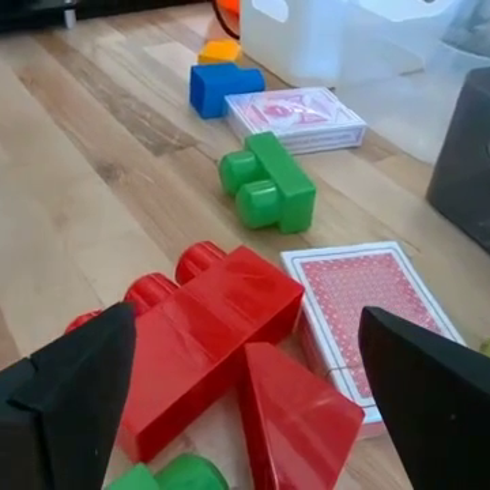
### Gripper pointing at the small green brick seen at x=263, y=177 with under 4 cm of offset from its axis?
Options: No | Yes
Yes

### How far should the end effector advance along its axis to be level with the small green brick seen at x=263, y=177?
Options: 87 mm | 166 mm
166 mm

